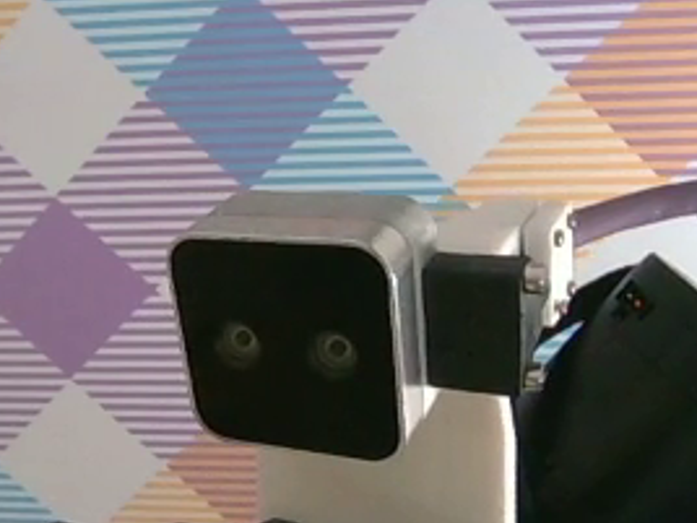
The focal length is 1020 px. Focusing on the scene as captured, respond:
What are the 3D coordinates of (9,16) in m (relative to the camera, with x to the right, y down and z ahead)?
(-0.209, -0.151, 0.623)

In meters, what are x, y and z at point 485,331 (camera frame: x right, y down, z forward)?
(0.022, 0.012, 0.170)

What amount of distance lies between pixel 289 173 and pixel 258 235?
1.568ft

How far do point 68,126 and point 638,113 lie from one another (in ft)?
1.12

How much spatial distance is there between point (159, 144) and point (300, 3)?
11.9 centimetres

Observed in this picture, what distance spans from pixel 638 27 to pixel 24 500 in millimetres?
499

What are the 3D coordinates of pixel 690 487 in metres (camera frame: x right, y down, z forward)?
(0.074, 0.050, 0.231)

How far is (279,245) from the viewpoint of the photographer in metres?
0.17

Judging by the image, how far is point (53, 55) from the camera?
0.63m

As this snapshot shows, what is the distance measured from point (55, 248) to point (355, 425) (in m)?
0.52

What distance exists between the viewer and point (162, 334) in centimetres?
66.8

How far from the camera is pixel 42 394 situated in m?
0.68

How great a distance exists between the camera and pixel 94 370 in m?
0.67

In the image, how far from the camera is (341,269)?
0.540ft

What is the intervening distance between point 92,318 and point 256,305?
0.52 meters

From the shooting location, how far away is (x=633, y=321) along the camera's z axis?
24.0cm

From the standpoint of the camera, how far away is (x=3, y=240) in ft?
2.15

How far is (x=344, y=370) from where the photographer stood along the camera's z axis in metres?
0.17
